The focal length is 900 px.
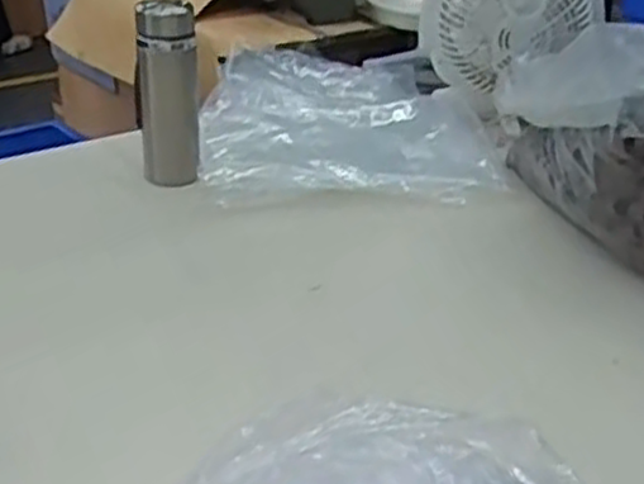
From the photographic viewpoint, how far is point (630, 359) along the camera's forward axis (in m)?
0.802

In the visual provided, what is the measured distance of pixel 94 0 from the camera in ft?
6.205

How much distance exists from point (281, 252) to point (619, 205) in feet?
1.188

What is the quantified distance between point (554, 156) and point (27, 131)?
62.10 inches

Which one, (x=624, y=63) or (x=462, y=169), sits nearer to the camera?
(x=624, y=63)

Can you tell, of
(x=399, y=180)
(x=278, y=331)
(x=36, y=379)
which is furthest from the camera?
(x=399, y=180)

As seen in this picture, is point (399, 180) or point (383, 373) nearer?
point (383, 373)

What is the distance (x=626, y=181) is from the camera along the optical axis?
0.858m

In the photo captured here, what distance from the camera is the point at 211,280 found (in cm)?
96.0

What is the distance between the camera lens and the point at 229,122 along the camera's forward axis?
125.8cm

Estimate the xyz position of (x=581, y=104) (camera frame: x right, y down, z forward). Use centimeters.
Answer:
(26.5, -14.0, 91.6)

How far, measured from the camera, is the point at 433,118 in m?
1.256

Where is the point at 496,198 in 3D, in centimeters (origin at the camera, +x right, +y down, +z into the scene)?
(21.1, -5.3, 108.5)

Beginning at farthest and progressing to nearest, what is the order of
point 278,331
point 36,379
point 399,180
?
point 399,180
point 278,331
point 36,379

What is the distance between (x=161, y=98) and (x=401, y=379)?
0.474 meters

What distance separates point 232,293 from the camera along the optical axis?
95.0 cm

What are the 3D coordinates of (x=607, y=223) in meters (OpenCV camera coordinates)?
(0.292, -0.019, 0.917)

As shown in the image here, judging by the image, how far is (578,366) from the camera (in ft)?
2.726

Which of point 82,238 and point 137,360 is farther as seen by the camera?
point 82,238

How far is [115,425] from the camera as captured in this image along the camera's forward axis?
805 millimetres

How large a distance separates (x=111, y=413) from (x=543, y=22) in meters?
0.754

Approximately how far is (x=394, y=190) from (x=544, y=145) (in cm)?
18.6

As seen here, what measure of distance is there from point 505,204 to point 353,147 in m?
0.224
